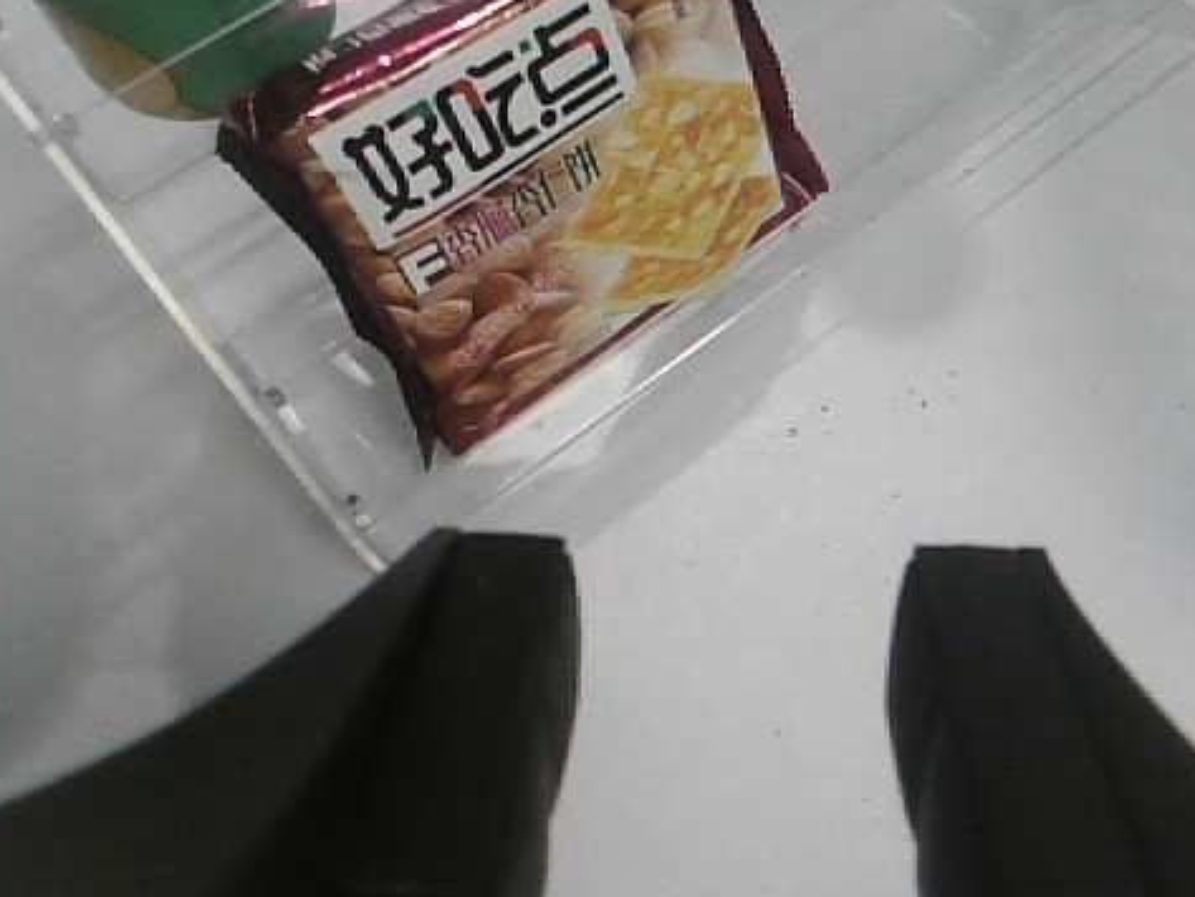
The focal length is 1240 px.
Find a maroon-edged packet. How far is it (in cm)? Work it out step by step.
Location: (546, 152)
Edges: (337, 284), (755, 15)
Apparent size = sqrt((755 - 337)^2 + (284 - 15)^2) = 497 px
True size: about 13.3 cm
Distance from the camera = focal length * true size / apparent size = 1240 * 13.3 / 497 = 33.2 cm
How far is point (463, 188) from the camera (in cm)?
30.7
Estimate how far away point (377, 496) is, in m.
0.371
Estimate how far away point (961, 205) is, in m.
0.416
